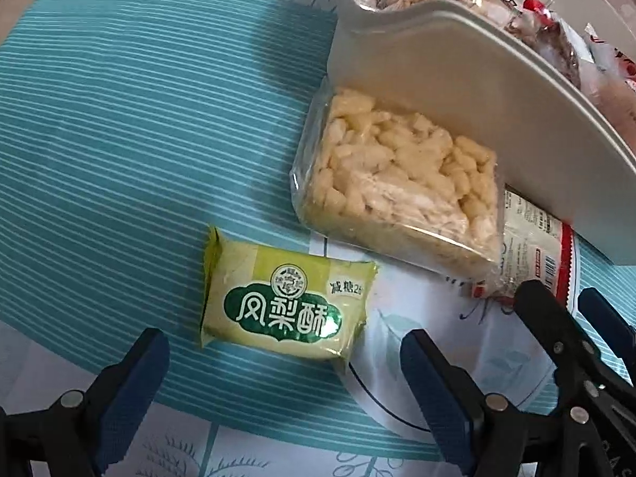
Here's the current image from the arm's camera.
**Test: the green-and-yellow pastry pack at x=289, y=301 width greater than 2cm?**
Yes

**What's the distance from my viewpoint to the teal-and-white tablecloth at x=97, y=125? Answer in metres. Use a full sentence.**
The teal-and-white tablecloth at x=97, y=125 sits 0.137m from the camera.

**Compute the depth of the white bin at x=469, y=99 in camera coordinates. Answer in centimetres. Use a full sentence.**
The range from the camera to the white bin at x=469, y=99 is 10.1cm.

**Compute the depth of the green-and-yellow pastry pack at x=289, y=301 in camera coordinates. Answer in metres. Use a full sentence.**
In this image, the depth of the green-and-yellow pastry pack at x=289, y=301 is roughly 0.121m.

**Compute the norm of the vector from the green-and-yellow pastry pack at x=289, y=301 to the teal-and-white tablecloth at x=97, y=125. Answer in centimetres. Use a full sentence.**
In the real scene, the green-and-yellow pastry pack at x=289, y=301 and the teal-and-white tablecloth at x=97, y=125 are separated by 12.5cm, point to point.

